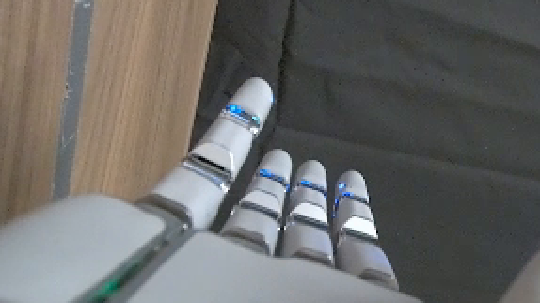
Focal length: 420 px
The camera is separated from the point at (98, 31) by 0.283m.
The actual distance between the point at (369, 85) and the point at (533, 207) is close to 0.377m.
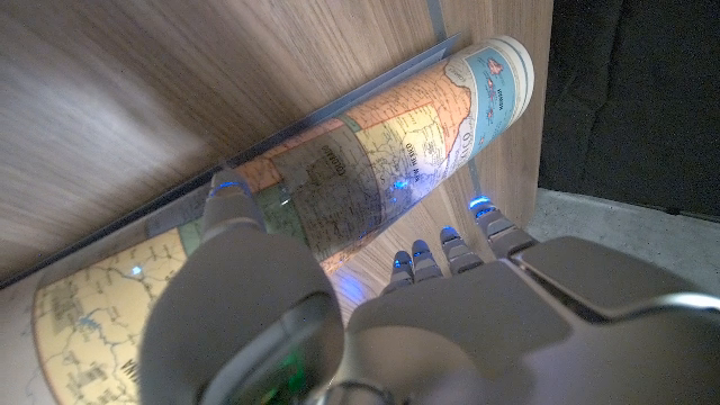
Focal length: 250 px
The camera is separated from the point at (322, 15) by 0.197m.
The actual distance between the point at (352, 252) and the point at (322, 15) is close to 0.173m.
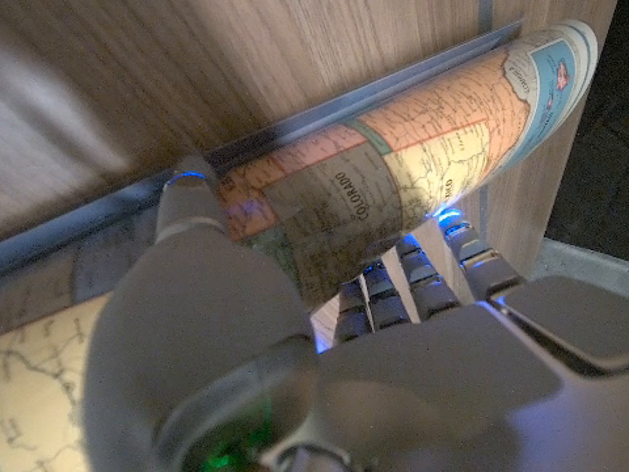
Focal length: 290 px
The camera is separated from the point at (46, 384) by 0.083m.
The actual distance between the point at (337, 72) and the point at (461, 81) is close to 0.073m.
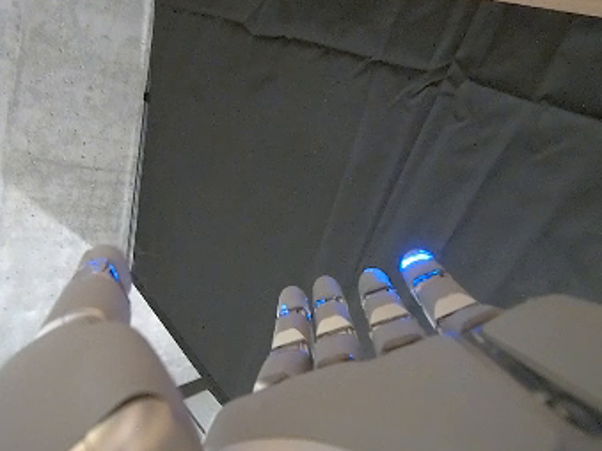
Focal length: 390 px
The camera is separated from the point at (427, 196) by 0.627m.
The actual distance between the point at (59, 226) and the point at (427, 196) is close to 0.966m.
